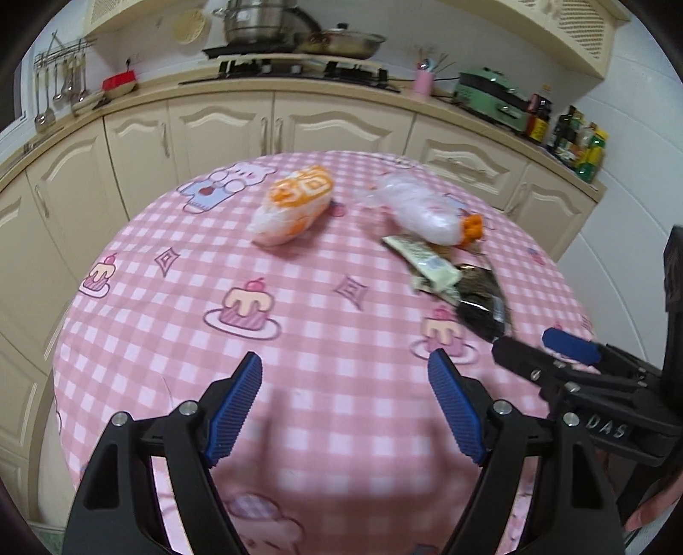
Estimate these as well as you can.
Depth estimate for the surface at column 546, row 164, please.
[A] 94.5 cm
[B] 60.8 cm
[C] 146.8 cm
[B] 60.8 cm
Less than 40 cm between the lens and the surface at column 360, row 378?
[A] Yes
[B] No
[A] Yes
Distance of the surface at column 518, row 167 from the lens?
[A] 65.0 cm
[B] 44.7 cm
[A] 65.0 cm
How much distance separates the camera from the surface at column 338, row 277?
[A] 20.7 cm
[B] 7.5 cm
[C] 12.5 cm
[A] 20.7 cm
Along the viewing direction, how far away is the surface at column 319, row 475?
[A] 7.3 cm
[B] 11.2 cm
[B] 11.2 cm
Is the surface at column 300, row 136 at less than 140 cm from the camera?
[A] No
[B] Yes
[B] Yes
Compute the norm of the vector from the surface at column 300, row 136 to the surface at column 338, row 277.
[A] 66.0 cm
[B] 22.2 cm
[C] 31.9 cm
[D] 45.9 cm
[A] 66.0 cm
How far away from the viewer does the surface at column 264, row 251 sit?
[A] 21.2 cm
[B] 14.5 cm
[A] 21.2 cm
